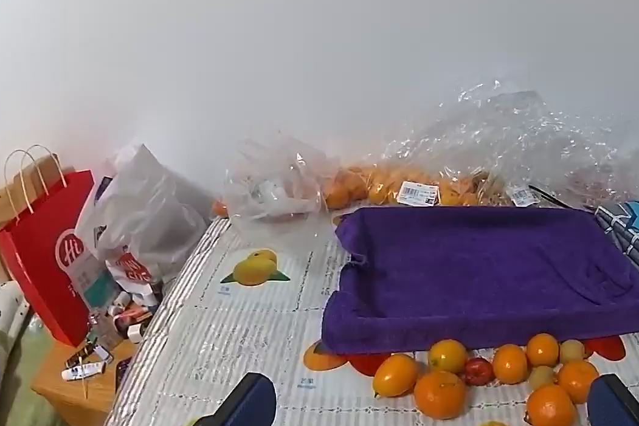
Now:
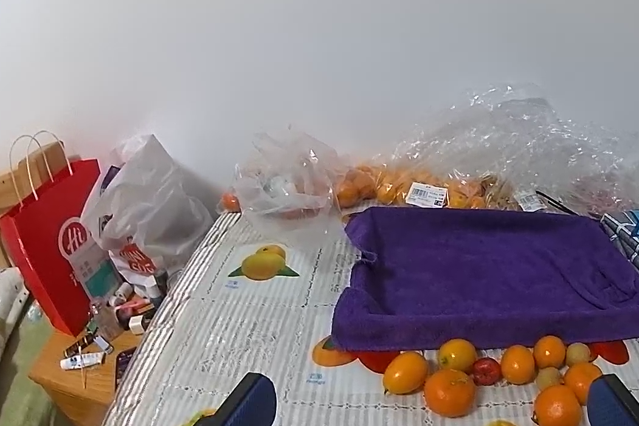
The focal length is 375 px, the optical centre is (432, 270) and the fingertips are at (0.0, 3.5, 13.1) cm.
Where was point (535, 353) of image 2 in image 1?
[527, 352]
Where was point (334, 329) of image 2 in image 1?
[323, 333]
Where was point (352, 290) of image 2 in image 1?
[341, 294]
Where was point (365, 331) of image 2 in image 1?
[355, 334]
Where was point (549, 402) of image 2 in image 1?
[542, 401]
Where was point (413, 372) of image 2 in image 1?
[403, 374]
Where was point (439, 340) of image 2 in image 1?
[429, 341]
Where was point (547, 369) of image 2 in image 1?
[540, 367]
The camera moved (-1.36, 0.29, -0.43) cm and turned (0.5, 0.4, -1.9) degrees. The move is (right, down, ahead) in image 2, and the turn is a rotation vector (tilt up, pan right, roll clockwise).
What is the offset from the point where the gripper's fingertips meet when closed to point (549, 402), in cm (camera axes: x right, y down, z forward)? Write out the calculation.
Match in image 1: (542, 401)
Lens distortion: too large to triangulate
Depth by eye ≈ 27.6 cm
Right of the camera ≈ 9.4 cm
Down from the camera ≈ 10.6 cm
Offset = (right, down, depth) - fingertips = (9.4, 10.6, 27.6) - (0.0, 3.5, 13.1) = (9.4, 7.1, 14.5) cm
Between the fingers? no
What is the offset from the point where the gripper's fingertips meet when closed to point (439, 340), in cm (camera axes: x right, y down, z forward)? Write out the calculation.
Match in image 1: (429, 341)
Lens distortion: small
With the camera's turn undone = (429, 341) rotated by (-0.5, -0.4, 1.9) degrees = (424, 344)
Disparity in x = 424 - 439 = -15 px
Pixels from centre = 424 - 432 = -8 px
Depth = (focal length × move right - pixels from centre × move ahead) / disparity = (375 × (-1.36) - (-8) × (-0.43)) / (-15) = (-510 - 3.44) / (-15) = -513.44 / (-15) = 34.2 cm
Right of the camera = (x - centre x) × depth / focal length = (439 - 432) × 34.2 / 375 = 0.6 cm
Down from the camera = (y - centre y) × depth / focal length = (340 - 270) × 34.2 / 375 = 6.4 cm
Offset = (right, down, depth) - fingertips = (0.6, 6.4, 34.2) - (0.0, 3.5, 13.1) = (0.6, 2.9, 21.1) cm
Between the fingers? no
